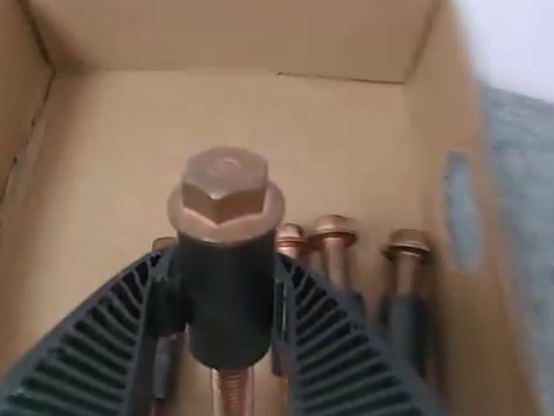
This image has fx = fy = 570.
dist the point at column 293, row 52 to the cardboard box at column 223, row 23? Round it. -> Roughly 4 cm
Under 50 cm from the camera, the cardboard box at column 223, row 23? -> Yes
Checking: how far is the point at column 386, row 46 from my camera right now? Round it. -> Roughly 27 cm
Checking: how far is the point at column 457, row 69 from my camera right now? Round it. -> Roughly 23 cm
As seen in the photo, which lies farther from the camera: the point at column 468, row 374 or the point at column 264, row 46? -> The point at column 264, row 46
